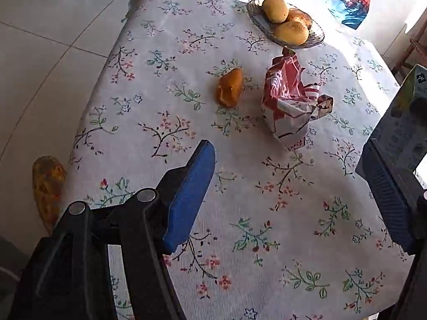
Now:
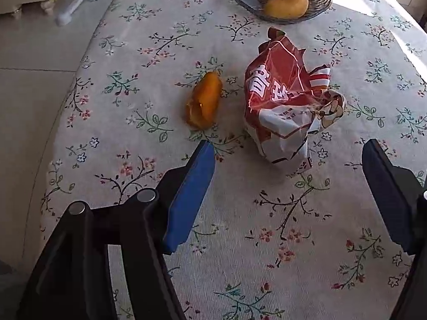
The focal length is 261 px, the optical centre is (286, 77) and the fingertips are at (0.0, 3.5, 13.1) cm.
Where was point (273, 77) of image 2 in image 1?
[283, 81]
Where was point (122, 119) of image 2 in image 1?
[162, 87]
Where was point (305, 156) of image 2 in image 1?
[303, 135]
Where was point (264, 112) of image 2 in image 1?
[280, 100]
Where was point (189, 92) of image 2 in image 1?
[216, 80]
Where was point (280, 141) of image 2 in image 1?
[291, 119]
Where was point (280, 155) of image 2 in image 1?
[288, 130]
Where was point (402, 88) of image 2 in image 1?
[369, 112]
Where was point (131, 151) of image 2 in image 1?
[170, 112]
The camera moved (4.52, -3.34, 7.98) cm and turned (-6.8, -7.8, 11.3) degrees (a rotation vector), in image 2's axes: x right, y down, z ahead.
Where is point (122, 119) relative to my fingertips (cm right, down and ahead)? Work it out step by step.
Match in image 1: (162, 87)
Lens distortion: too large to triangulate
Estimated depth ≈ 18.3 cm
Right of the camera ≈ -13.6 cm
Down from the camera ≈ 3.5 cm
From the fingertips = (right, down, depth) − fingertips = (-13.6, 3.5, 18.3) − (0.0, 3.5, 13.1) = (-13.6, 0.0, 5.2) cm
Would closing now pinch that exact spot? no
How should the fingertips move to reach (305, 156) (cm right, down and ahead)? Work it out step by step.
Match in image 1: (303, 135)
Lens distortion: small
With the camera's turn undone = (303, 135) rotated by (6.8, 7.8, -11.3) degrees = (347, 96)
Disparity in y = 96 − 156 = -60 px
Pixels from centre = 96 − 77 = 19 px
Depth = (focal length × move down − pixels from centre × move ahead) ÷ disparity = (261 × (-3.34) − 19 × 7.98) ÷ (-60) = (-871.74 − 151.62) ÷ (-60) = -1023.36 ÷ (-60) = 17.1 cm
Right of the camera ≈ 1.3 cm
Down from the camera ≈ 5.3 cm
From the fingertips = (right, down, depth) − fingertips = (1.3, 5.3, 17.1) − (0.0, 3.5, 13.1) = (1.3, 1.8, 4.0) cm
Would closing now pinch that exact spot? no
